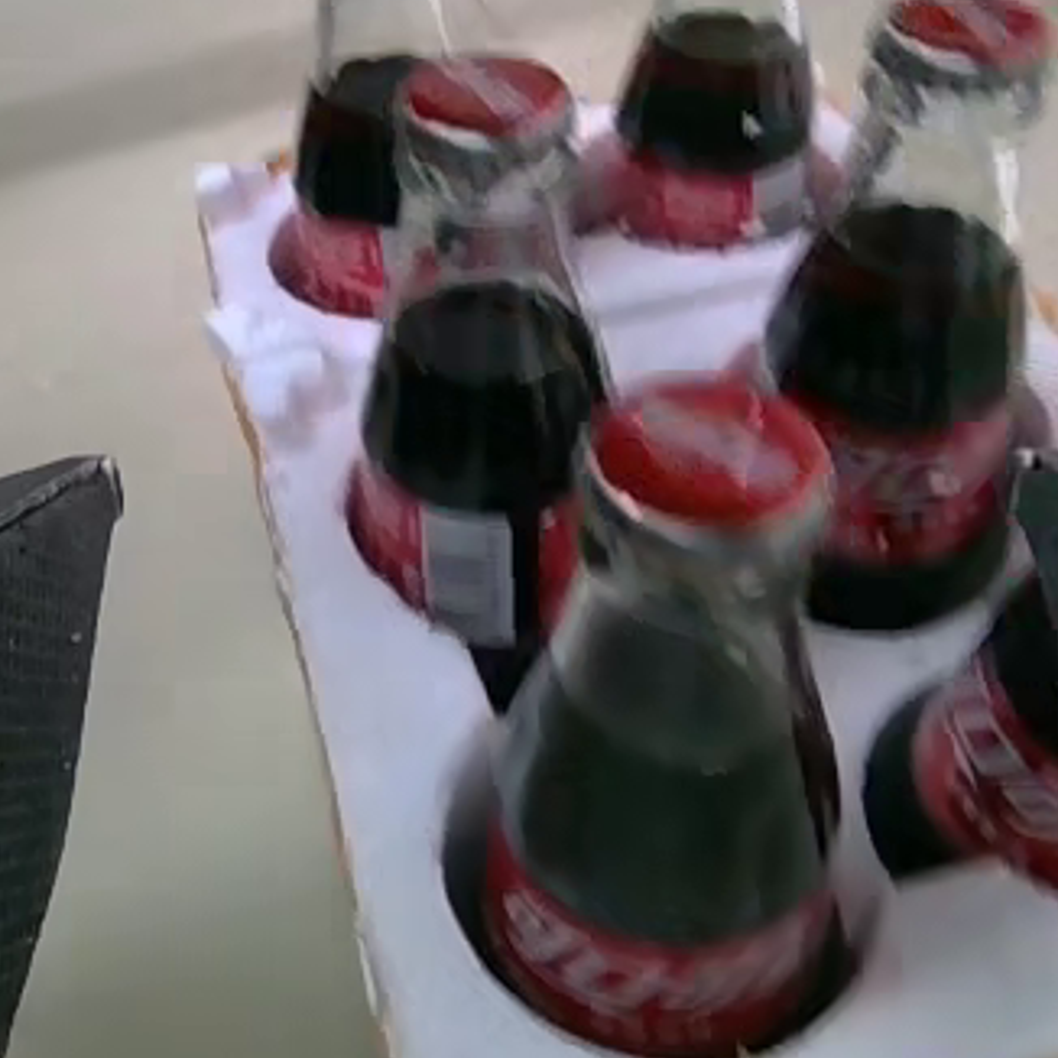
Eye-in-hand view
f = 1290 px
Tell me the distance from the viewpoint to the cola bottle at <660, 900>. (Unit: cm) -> 16.1
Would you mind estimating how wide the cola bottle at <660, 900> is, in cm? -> 4.0
